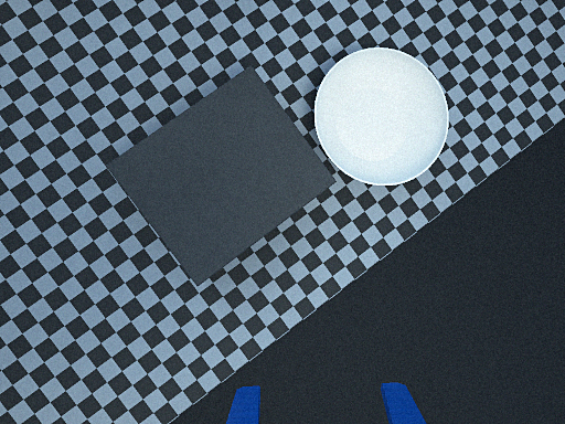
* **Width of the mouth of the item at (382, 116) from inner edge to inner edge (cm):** 10
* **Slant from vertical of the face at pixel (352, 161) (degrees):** 55
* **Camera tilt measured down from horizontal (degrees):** 83
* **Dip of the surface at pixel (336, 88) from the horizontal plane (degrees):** 40
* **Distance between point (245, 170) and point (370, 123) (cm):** 11
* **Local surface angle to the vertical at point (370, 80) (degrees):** 57
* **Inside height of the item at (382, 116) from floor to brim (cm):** 2
